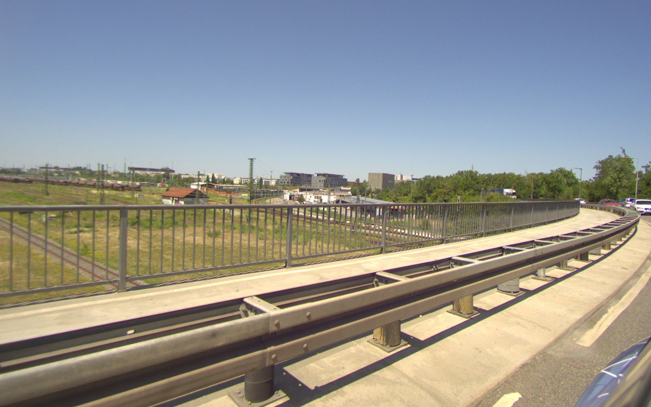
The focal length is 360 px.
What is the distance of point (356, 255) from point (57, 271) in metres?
34.1

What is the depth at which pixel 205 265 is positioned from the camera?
132 ft

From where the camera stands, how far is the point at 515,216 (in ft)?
39.8

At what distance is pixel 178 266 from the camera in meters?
39.7

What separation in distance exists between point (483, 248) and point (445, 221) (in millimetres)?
1047

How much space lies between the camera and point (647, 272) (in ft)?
23.0

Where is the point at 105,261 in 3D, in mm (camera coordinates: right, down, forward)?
(-25406, 6434, 41339)

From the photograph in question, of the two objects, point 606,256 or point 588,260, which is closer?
point 588,260

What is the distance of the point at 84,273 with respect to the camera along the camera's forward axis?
3682cm

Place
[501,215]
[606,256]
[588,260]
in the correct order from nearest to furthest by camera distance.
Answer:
1. [588,260]
2. [606,256]
3. [501,215]

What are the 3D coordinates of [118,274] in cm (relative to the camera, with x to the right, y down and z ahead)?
(-2134, 705, 3702)

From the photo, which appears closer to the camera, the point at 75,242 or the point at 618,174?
the point at 75,242

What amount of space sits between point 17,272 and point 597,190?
331 ft

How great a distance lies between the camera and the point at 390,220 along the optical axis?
7332mm

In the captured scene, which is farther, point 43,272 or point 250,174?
point 250,174

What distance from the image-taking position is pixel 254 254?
156ft

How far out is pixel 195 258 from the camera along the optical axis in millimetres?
44441

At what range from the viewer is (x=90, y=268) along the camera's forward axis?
3928 centimetres

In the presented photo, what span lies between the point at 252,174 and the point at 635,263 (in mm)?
66886

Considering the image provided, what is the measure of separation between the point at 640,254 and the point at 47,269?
1791 inches

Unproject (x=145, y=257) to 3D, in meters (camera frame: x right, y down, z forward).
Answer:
(-21.62, 6.24, 43.09)

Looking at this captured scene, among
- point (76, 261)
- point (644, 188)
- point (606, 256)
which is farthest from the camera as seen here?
point (644, 188)

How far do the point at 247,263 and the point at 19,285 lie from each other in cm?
2055
